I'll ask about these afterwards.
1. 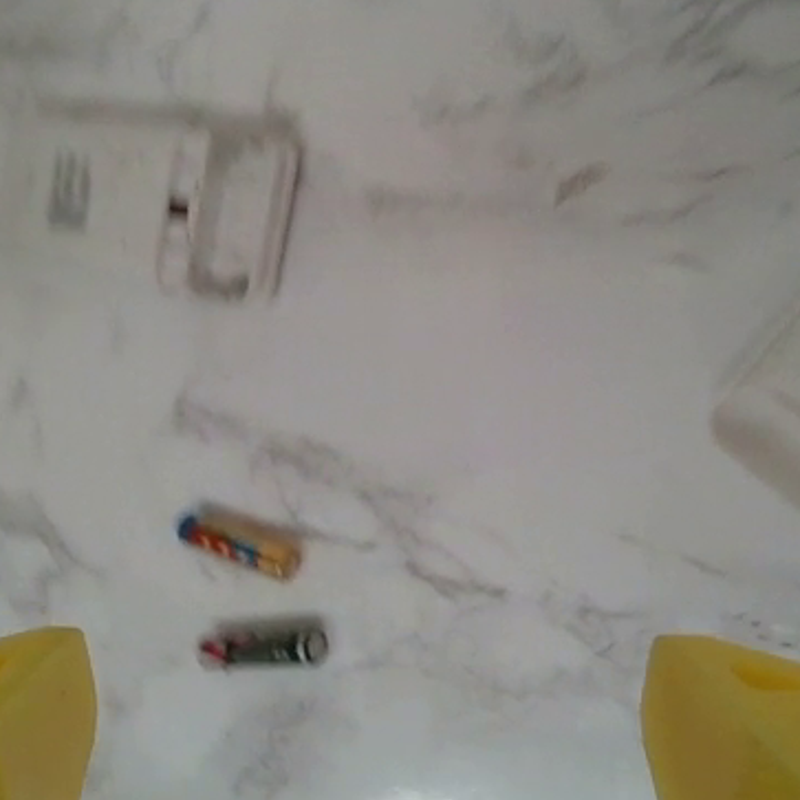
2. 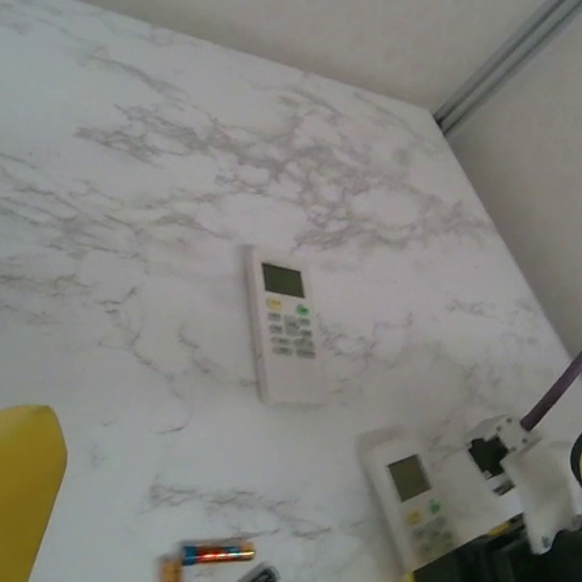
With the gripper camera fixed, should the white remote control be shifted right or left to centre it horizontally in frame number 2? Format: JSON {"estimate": "left"}
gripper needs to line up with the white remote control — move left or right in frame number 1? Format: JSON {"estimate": "left"}
